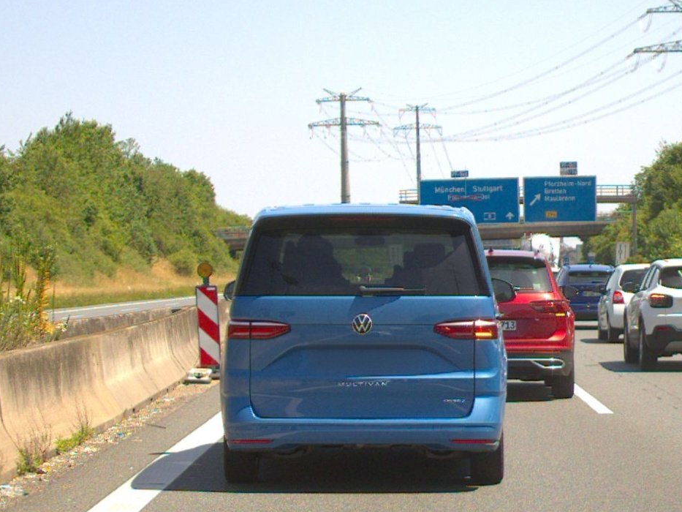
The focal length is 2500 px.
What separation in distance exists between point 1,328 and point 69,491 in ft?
9.85

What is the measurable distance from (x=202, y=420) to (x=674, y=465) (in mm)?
6361

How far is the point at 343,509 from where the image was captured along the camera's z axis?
15.3 m

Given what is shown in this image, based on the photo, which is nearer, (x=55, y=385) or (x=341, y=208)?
(x=341, y=208)

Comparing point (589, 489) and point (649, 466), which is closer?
point (589, 489)

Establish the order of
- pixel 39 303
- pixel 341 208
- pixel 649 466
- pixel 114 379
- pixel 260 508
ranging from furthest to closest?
pixel 114 379 → pixel 39 303 → pixel 649 466 → pixel 341 208 → pixel 260 508

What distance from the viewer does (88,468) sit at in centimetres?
1804

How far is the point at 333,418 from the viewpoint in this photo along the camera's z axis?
52.6 ft

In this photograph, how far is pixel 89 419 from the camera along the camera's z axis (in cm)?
2046

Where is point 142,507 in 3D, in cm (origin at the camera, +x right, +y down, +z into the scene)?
(-120, 152, 1525)

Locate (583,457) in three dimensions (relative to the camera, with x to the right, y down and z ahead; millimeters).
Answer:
(1845, 1524, 19008)

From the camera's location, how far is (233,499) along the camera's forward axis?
51.2 ft

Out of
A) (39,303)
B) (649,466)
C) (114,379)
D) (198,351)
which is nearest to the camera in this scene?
(649,466)

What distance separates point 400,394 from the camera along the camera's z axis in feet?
52.4

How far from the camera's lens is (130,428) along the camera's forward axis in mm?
22371

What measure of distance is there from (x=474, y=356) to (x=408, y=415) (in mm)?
561

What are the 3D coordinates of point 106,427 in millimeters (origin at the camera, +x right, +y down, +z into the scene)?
(-1902, 1382, 20385)

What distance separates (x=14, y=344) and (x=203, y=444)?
2.24 metres

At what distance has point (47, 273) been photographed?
2138 centimetres

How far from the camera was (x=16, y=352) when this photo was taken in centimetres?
1886

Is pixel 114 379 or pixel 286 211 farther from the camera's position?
pixel 114 379

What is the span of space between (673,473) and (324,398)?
10.1 ft

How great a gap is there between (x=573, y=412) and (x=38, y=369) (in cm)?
773
